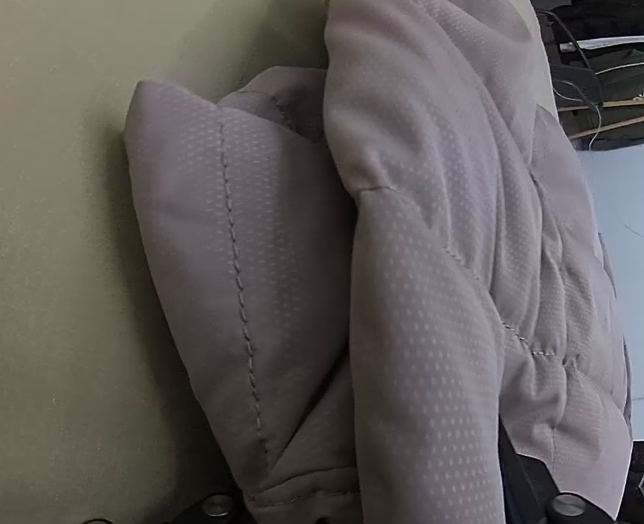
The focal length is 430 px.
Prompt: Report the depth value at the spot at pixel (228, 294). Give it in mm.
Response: Approximately 84 millimeters.

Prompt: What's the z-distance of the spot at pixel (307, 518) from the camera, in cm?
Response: Approximately 7.3 centimeters.

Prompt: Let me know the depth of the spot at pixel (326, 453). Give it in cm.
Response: Approximately 7.7 centimeters.

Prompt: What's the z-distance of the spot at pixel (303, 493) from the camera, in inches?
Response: Approximately 2.9 inches.

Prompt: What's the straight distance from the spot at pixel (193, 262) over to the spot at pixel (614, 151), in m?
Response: Approximately 2.523 meters.

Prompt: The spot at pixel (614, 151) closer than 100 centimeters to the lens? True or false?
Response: False.

